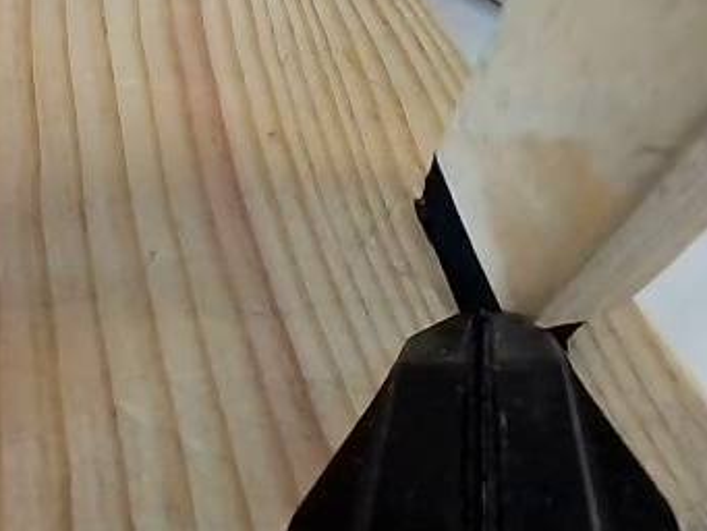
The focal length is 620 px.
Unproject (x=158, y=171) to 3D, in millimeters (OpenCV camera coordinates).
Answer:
(-36, -18, 128)

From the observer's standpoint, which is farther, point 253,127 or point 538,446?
point 253,127

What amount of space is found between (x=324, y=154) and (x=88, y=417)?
0.060 meters

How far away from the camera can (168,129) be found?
0.134 m

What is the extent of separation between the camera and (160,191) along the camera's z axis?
125mm

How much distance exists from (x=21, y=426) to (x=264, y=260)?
41 mm

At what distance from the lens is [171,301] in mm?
107

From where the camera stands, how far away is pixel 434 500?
0.059 meters

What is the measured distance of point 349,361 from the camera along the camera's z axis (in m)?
0.098

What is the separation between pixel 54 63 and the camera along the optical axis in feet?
0.465

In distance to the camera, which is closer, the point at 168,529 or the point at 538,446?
the point at 538,446

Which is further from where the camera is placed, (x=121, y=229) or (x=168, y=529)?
(x=121, y=229)

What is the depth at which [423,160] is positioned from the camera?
125 mm

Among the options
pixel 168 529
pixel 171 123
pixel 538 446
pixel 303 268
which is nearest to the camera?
pixel 538 446

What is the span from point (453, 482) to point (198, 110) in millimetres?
102

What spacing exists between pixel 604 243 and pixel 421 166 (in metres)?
0.050

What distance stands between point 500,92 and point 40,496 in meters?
0.083

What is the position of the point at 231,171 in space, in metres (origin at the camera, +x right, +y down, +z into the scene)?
(-0.023, -0.018, 0.127)

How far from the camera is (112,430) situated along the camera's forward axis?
3.77 inches

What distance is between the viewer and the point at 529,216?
0.300ft

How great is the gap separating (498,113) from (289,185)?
4.4 centimetres

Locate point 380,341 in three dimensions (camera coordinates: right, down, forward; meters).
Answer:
(0.004, 0.012, 0.100)

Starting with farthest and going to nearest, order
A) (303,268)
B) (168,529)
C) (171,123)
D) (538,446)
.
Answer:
1. (171,123)
2. (303,268)
3. (168,529)
4. (538,446)
